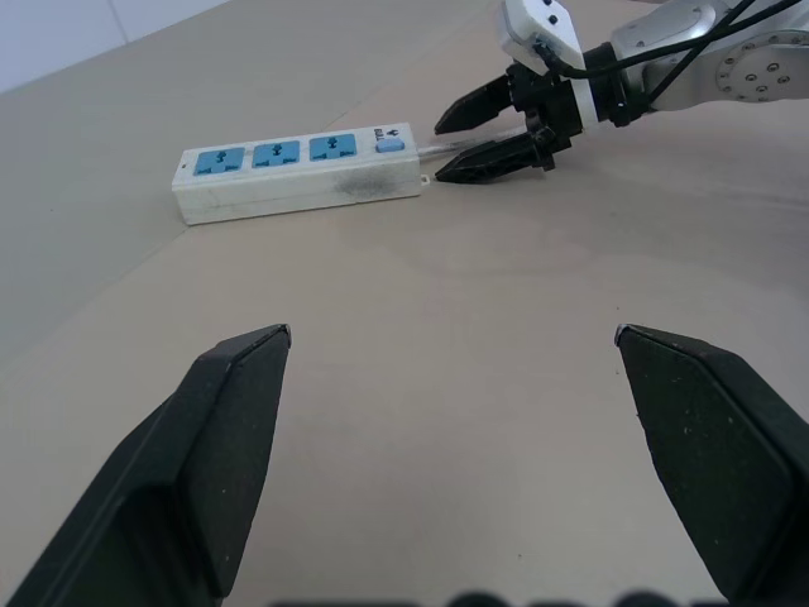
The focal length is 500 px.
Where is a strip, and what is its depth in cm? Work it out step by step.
Pixel: (298, 171)
Opposite edges: (172, 189), (419, 158)
Size in pixels = √((419 − 172)² + (189 − 158)²) = 249 px
Real size ≈ 17.1 cm
Depth = focal length × real size / size in pixels = 500 × 17.1 / 249 = 34.3 cm
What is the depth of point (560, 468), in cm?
21.5
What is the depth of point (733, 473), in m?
0.068
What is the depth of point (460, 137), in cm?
41.5
